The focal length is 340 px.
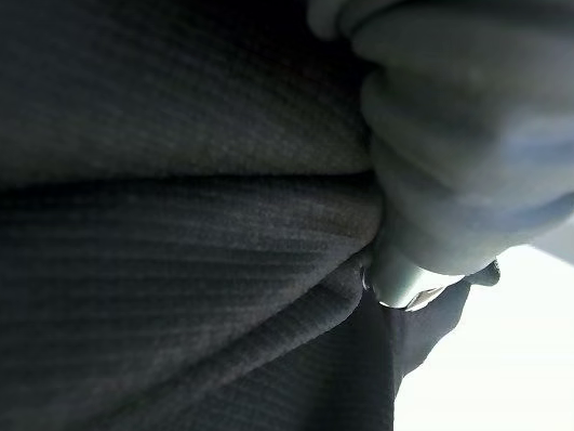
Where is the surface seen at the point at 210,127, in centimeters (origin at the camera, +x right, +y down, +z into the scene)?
(-1.2, -1.3, 5.4)

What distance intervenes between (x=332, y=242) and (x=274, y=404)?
0.04 metres

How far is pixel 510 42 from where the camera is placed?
4.3 cm

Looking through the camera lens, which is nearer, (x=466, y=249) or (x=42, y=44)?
(x=42, y=44)

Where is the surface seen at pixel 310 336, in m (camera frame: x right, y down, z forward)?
(0.005, 0.027, 0.073)

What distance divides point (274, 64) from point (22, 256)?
0.05 m

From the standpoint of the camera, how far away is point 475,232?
0.06m

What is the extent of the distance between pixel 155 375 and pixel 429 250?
0.06m

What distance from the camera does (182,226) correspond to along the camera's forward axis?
5.6cm

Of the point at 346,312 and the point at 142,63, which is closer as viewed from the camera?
the point at 142,63

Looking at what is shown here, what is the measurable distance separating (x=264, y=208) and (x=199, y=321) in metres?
0.02

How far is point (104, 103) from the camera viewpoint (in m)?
0.05

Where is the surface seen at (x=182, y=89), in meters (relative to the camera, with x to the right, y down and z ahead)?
(-0.015, -0.018, 0.052)

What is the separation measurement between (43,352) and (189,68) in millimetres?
43

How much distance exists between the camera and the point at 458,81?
0.05 m

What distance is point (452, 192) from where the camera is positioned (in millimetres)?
61

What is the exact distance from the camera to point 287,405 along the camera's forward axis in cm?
7.4

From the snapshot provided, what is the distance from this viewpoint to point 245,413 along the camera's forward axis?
2.70 inches

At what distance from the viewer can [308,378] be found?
0.263 feet

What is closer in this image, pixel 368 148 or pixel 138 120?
pixel 138 120

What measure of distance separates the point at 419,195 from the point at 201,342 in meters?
0.05
